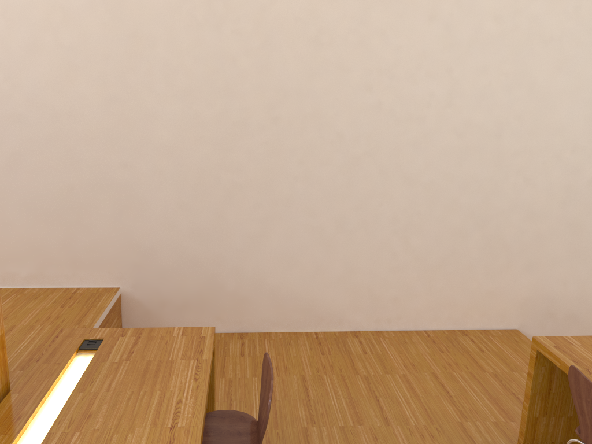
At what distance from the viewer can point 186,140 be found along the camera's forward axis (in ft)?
11.9

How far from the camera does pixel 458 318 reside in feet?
13.6

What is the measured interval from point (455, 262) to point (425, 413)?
4.64ft

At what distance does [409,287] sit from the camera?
4046 millimetres

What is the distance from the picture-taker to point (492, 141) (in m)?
3.86

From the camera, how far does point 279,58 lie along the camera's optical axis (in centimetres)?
357

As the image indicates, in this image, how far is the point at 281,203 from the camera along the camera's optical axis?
380 cm

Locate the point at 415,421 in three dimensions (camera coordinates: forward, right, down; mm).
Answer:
(2912, 678, 1131)

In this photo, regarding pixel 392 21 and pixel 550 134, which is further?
pixel 550 134

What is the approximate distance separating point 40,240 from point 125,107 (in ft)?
3.73

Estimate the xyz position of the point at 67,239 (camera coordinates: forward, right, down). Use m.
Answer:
(3.69, -1.65, 0.12)

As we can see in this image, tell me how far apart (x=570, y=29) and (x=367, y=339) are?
2.72 meters

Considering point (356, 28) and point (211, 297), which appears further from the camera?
point (211, 297)

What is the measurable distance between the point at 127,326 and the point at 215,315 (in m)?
0.67

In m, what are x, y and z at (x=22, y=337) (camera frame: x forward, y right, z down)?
(2.95, -1.58, 0.66)

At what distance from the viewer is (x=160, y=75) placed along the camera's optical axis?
11.5 feet

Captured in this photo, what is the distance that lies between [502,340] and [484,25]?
2.36 m

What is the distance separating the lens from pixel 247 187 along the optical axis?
12.3 feet

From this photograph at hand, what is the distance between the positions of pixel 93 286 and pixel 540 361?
3.00 metres

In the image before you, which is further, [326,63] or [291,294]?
[291,294]

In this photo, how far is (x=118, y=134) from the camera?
141 inches
